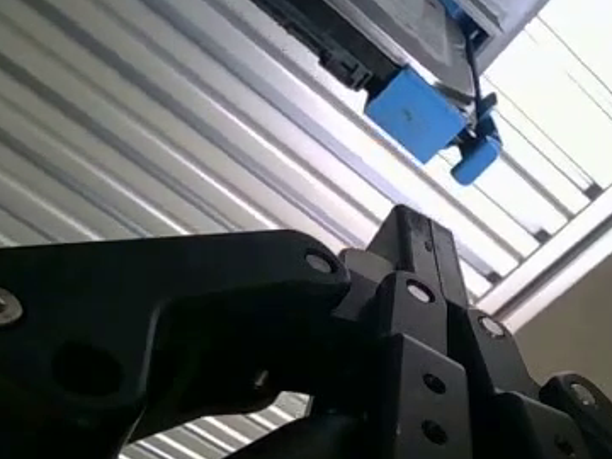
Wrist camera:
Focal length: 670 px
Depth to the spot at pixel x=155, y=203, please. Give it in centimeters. About 41.3 centimetres
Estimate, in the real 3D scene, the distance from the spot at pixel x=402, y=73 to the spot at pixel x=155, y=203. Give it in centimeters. About 24.6 centimetres
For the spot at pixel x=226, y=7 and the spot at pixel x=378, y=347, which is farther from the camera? The spot at pixel x=226, y=7
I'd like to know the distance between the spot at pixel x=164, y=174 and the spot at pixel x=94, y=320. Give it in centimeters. About 33.1 centimetres
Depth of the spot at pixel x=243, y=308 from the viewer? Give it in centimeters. About 9.8 centimetres
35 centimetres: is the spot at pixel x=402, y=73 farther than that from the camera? No
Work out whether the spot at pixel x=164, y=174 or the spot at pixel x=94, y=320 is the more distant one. The spot at pixel x=164, y=174
